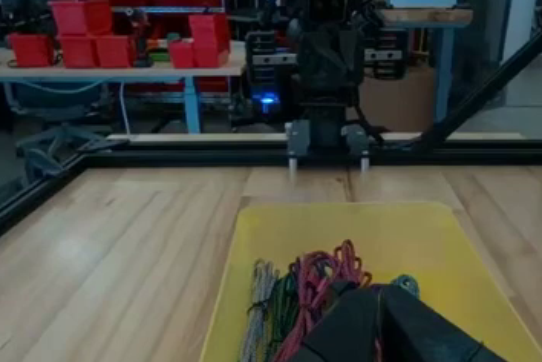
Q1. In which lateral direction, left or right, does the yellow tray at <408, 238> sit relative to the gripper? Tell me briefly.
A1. My answer: right.

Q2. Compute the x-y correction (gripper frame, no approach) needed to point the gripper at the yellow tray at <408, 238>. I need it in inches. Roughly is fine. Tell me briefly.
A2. Shift 2 in to the right and 4 in down.

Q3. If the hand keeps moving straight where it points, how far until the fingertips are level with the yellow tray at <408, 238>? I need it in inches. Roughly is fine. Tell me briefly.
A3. About 13 in.

